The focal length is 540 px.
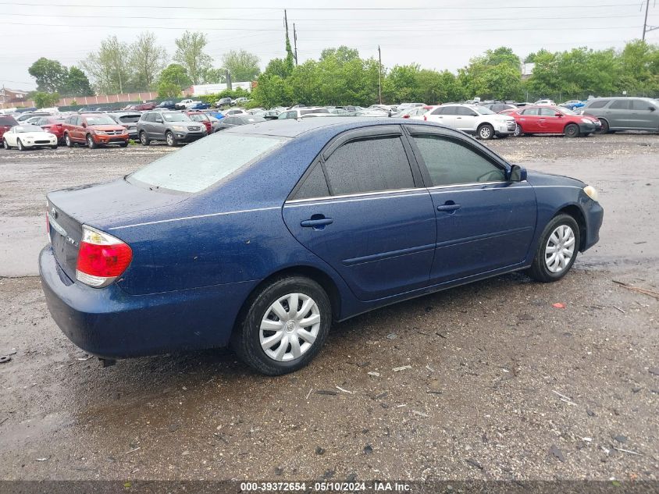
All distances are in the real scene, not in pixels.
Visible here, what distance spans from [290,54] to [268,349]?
7580 cm

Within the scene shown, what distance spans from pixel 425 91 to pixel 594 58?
17.1 m

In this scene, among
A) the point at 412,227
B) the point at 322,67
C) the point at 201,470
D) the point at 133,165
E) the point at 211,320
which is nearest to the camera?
the point at 201,470

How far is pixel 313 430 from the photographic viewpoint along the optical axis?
3102mm

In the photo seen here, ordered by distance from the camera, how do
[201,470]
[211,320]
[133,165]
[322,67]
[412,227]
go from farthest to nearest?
1. [322,67]
2. [133,165]
3. [412,227]
4. [211,320]
5. [201,470]

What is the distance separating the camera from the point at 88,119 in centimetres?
2629

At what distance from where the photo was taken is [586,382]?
3536 millimetres

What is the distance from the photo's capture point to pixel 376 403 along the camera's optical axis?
3.34 metres

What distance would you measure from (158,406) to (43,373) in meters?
1.06

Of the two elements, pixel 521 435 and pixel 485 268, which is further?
pixel 485 268

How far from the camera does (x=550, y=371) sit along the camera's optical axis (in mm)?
3675

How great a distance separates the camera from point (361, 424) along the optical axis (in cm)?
313

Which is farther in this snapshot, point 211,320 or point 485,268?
point 485,268

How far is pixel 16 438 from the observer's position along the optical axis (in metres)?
3.09

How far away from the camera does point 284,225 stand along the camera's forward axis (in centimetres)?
351

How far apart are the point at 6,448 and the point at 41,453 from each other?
23 cm

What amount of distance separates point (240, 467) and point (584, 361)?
2.48 m

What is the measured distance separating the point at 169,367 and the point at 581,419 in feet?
8.91

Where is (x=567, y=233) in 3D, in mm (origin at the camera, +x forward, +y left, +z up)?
(5365, -2347, 131)

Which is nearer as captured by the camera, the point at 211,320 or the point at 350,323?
the point at 211,320

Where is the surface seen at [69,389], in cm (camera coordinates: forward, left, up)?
(360, 172, -95)

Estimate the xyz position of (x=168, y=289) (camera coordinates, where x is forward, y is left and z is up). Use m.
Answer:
(3.17, 0.94, -0.25)

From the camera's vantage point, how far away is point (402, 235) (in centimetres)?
406
